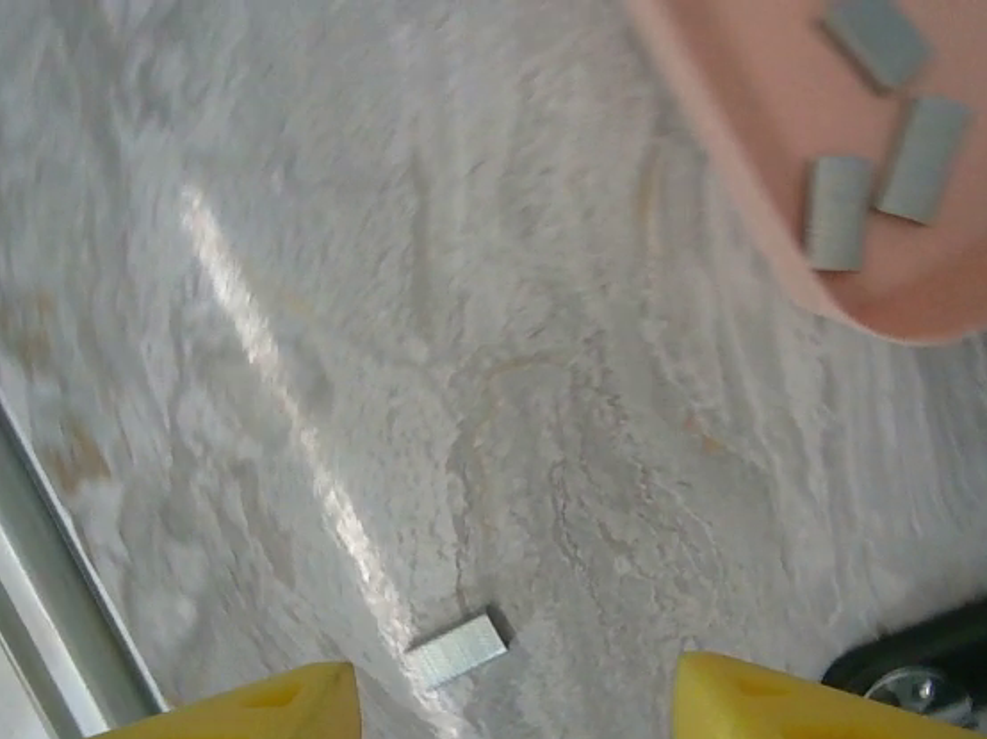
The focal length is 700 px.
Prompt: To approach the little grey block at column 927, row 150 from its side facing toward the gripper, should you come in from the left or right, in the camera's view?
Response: left

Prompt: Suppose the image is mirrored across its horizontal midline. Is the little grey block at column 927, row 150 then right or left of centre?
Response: right

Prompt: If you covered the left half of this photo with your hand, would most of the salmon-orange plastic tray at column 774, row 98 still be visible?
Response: yes

